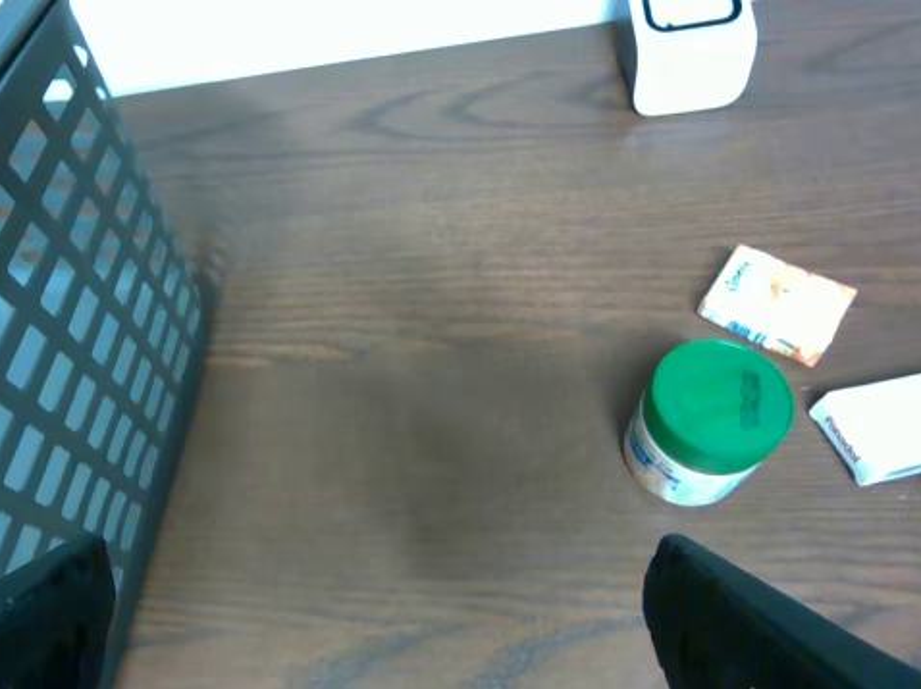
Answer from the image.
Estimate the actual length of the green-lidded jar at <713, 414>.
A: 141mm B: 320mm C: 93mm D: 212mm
C
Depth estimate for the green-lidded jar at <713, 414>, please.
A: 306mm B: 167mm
A
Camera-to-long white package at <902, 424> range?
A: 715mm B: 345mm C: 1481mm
B
